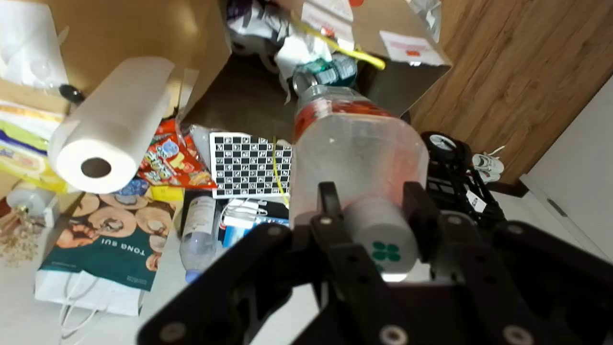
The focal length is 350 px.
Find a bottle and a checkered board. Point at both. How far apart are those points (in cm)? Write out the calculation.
Bottle: at (201, 229), depth: about 81.2 cm
Checkered board: at (241, 151), depth: about 82.2 cm
Gap across the image: about 20.2 cm
Depth gap = 82.2 - 81.2 = 1.0 cm
Total distance = sqrt(gap across the image^2 + depth gap^2) = sqrt(20.2^2 + 1.0^2) = 20.2 cm
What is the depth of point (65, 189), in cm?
83.0
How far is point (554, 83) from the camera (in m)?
1.766
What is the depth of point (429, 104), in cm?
174.8
